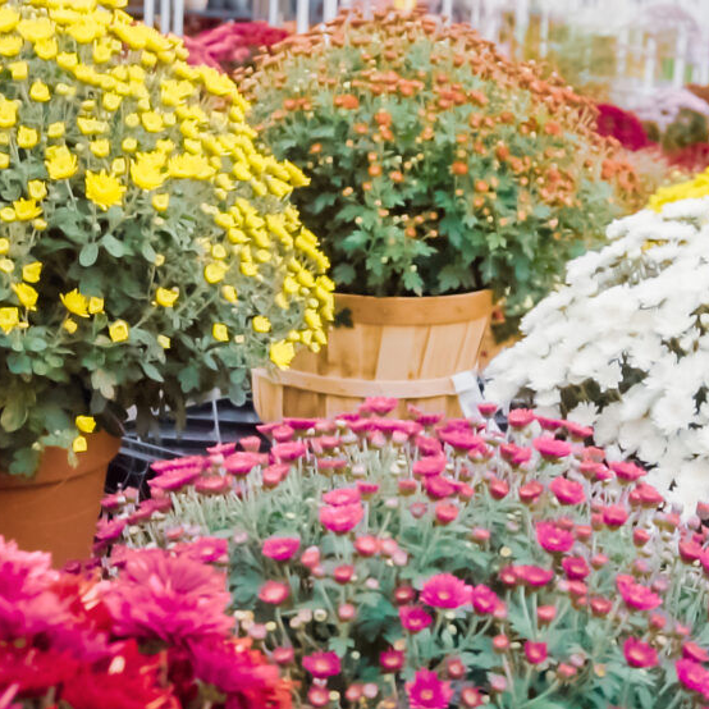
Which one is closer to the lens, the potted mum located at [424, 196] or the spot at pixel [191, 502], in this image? the spot at pixel [191, 502]
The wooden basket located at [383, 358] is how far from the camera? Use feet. around 5.8 ft
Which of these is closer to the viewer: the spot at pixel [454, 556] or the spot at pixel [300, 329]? the spot at pixel [454, 556]
